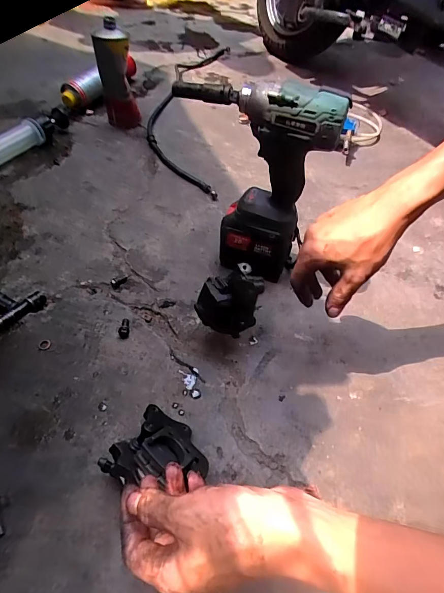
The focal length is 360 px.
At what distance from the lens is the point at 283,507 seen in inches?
9.16

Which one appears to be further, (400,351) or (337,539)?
(400,351)

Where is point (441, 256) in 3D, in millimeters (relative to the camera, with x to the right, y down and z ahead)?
(408, -74, 673)

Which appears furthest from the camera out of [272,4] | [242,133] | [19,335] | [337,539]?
[272,4]

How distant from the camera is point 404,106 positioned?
41.42 inches

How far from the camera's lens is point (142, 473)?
1.183 ft

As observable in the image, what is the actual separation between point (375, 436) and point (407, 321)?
20.8 centimetres

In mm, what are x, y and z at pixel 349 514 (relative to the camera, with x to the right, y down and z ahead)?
(83, 142, 236)

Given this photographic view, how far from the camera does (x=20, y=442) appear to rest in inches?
16.55

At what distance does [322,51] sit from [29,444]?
1.28 meters

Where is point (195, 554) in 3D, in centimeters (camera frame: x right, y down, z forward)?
(-1.7, 16.1, 22.6)

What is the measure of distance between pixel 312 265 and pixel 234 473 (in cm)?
25.4

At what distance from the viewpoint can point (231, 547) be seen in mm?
221

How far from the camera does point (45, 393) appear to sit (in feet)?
1.50

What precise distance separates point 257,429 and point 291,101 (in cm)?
38.9

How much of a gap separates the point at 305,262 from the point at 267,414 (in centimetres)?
20.6

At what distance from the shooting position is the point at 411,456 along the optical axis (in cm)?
44.1

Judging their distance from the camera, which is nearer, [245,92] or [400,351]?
[245,92]

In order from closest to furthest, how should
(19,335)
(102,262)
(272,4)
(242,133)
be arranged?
1. (19,335)
2. (102,262)
3. (242,133)
4. (272,4)

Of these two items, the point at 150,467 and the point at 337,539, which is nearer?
the point at 337,539

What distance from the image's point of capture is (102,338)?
512mm

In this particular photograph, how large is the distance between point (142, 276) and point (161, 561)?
42.2 centimetres

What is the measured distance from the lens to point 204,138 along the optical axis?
0.87 meters
